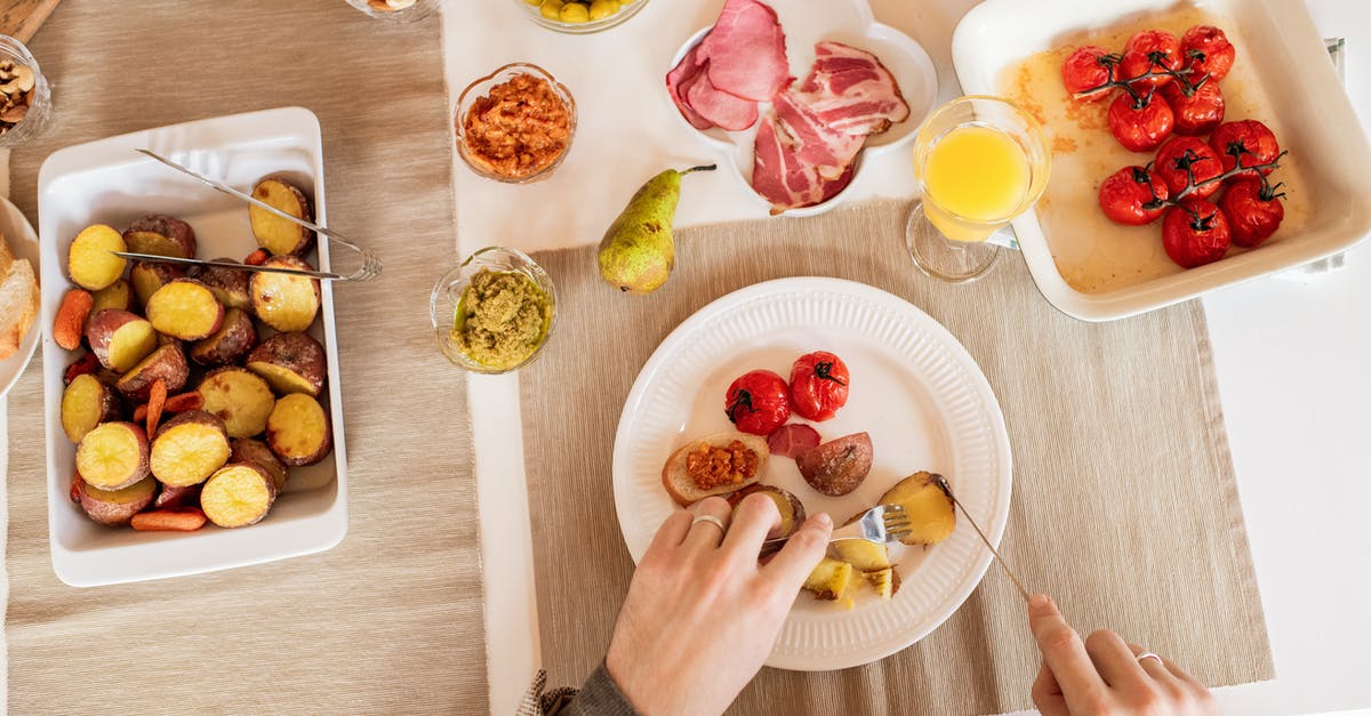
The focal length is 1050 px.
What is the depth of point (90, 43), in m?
0.78
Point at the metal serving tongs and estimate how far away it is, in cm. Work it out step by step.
Pixel: (325, 232)
Opposite edges: (136, 150), (379, 267)
Span in the image = √((379 - 136)² + (267 - 150)²) = 270 px
Physical span ≈ 19.0 cm
Distance = focal length × physical span / span in the image = 1050 × 19.0 / 270 = 73.9 cm
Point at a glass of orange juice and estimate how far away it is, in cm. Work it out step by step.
Pixel: (972, 183)
Opposite edges: (935, 278), (1005, 101)
Span in the image = √((1005 - 935)² + (278 - 101)²) = 190 px
Physical span ≈ 12.4 cm
Distance = focal length × physical span / span in the image = 1050 × 12.4 / 190 = 68.5 cm
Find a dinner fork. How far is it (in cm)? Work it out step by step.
Pixel: (863, 529)
Opposite edges: (762, 547), (907, 519)
Span in the image = √((907 - 762)² + (547 - 519)²) = 148 px
Physical span ≈ 9.4 cm
Distance = focal length × physical span / span in the image = 1050 × 9.4 / 148 = 66.7 cm
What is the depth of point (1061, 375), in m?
0.72
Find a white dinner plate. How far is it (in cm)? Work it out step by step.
Pixel: (880, 403)
Opposite edges: (678, 327), (987, 563)
Span in the image = √((987 - 678)² + (563 - 327)²) = 389 px
Physical span ≈ 26.4 cm
Distance = focal length × physical span / span in the image = 1050 × 26.4 / 389 = 71.3 cm
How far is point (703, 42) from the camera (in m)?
0.74
